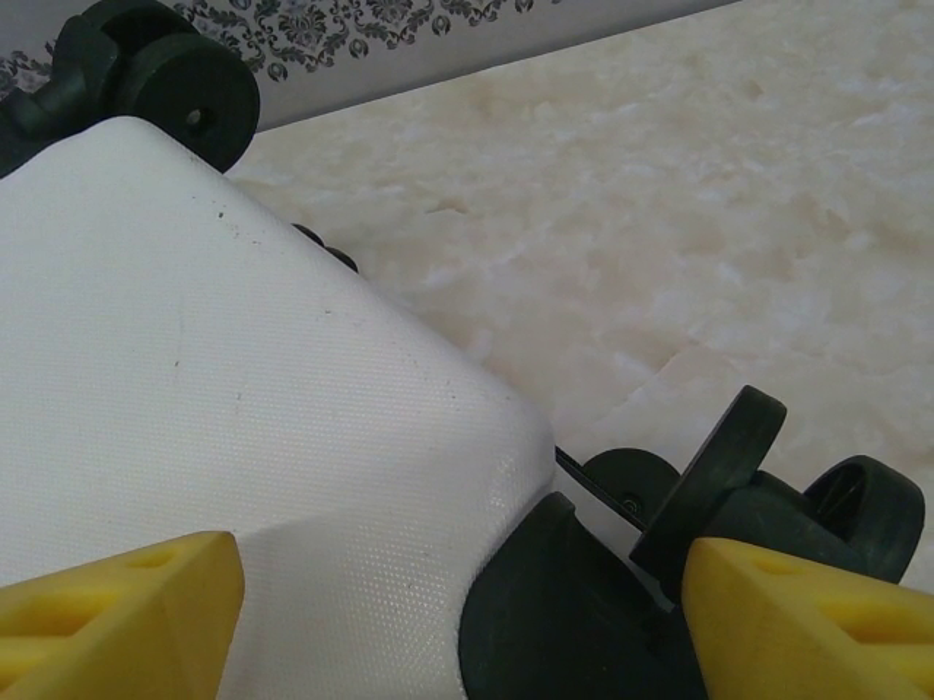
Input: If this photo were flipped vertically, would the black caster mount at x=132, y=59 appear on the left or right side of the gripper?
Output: left
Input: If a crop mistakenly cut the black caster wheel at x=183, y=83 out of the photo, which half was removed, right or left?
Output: left
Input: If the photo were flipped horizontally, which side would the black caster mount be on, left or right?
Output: right
